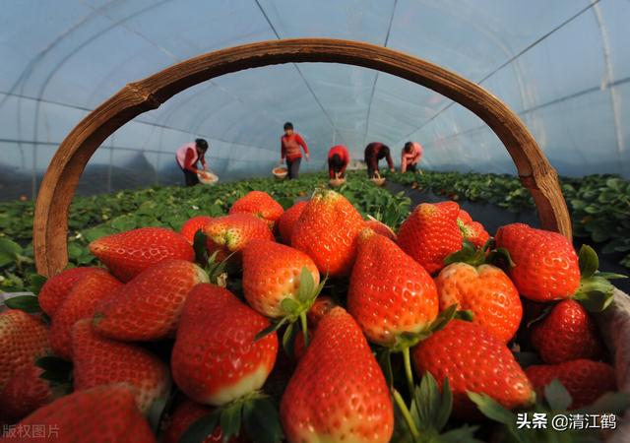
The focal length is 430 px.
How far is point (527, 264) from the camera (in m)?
0.217
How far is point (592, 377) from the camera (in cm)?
18.8
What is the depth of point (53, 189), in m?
0.304
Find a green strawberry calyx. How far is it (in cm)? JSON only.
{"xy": [295, 311], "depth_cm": 19.6}
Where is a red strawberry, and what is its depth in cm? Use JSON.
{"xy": [220, 348], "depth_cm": 17.6}
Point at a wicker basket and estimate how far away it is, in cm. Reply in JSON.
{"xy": [314, 53], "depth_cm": 27.1}
